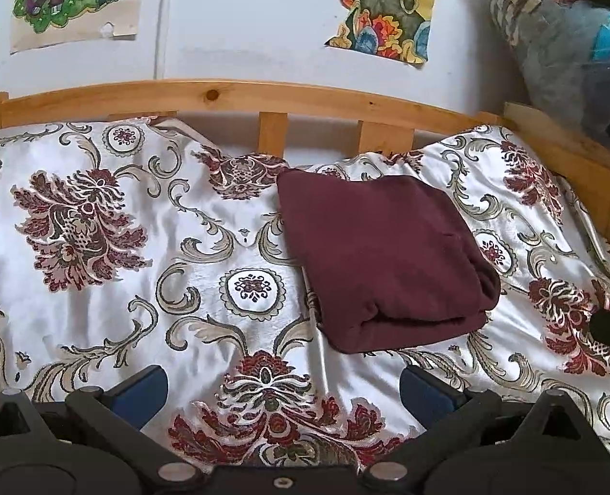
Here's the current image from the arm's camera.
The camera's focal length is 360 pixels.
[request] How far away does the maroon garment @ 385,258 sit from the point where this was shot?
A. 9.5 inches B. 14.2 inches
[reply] B. 14.2 inches
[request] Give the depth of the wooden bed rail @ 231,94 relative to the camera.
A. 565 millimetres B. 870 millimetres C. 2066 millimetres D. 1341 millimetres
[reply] A. 565 millimetres
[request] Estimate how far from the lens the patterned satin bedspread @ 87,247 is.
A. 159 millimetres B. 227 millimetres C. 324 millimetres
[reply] C. 324 millimetres
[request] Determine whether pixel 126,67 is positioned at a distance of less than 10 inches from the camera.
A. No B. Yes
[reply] A. No
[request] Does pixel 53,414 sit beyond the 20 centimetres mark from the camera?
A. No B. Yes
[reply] A. No
